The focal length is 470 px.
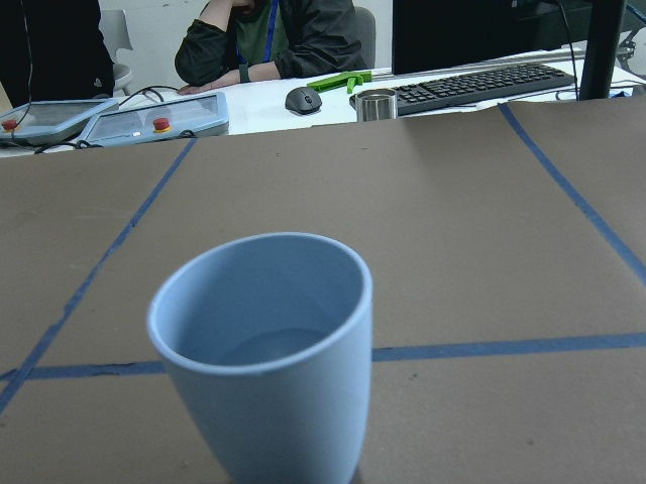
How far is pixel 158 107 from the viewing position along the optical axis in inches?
40.81

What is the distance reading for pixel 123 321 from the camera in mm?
328

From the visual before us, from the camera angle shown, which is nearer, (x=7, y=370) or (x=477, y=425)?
(x=477, y=425)

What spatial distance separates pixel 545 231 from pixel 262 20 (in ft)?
3.829

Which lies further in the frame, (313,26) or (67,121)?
(313,26)

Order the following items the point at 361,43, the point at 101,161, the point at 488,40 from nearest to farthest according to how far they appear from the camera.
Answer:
the point at 101,161 < the point at 488,40 < the point at 361,43

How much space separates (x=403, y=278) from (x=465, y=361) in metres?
0.083

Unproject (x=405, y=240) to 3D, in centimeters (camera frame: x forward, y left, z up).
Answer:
(37.4, -6.5, 0.0)

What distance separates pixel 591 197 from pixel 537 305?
158 millimetres

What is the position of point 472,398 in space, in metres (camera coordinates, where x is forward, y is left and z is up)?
(0.244, -0.078, -0.083)

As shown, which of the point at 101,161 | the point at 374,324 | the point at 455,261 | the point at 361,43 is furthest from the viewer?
the point at 361,43

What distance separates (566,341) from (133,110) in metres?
1.014

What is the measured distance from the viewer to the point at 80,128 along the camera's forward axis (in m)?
1.033

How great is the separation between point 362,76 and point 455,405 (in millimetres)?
1007

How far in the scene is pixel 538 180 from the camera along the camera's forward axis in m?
0.432

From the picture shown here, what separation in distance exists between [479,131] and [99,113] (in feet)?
2.827

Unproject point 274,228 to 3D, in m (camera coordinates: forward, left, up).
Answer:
(0.413, 0.044, 0.011)

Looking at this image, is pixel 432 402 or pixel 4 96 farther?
pixel 4 96

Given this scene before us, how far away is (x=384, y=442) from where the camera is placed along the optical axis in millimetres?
228

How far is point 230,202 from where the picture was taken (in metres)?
0.466

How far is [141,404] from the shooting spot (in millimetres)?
264

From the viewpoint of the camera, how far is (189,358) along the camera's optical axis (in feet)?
0.612

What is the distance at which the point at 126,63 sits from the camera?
7.036 ft
